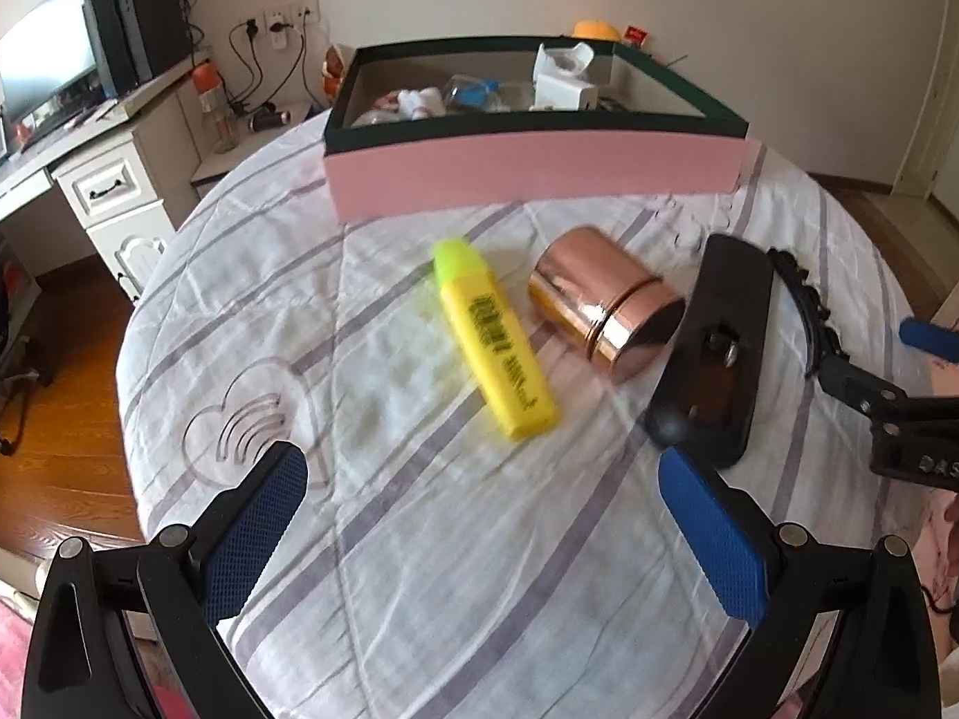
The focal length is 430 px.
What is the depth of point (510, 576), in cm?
11.7
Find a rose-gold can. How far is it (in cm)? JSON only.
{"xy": [603, 303], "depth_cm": 15.3}
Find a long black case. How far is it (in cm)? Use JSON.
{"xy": [715, 351], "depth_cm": 16.4}
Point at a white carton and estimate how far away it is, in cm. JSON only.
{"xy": [563, 90], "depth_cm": 30.0}
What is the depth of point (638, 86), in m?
0.36
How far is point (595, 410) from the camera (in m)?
0.16
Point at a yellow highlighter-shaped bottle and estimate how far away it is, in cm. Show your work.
Position in the image: (498, 343)
Edges: (460, 352), (520, 324)
Span in the image = sqrt((520 - 460)^2 + (352 - 324)^2) = 66 px
Actual span: about 2.6 cm
Depth = focal length * actual span / span in the image = 430 * 2.6 / 66 = 16.9 cm
